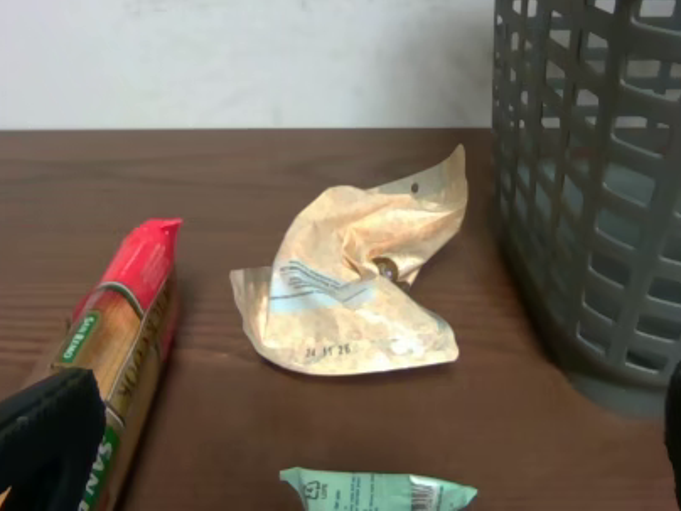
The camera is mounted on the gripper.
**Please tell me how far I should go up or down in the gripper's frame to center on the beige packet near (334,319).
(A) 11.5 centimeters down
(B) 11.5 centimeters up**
A

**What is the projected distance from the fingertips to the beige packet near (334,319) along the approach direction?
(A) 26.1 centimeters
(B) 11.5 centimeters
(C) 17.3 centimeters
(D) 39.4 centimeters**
C

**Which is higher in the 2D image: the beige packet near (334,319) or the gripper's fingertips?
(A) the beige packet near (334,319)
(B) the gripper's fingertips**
A

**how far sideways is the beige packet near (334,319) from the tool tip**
1.3 centimeters left

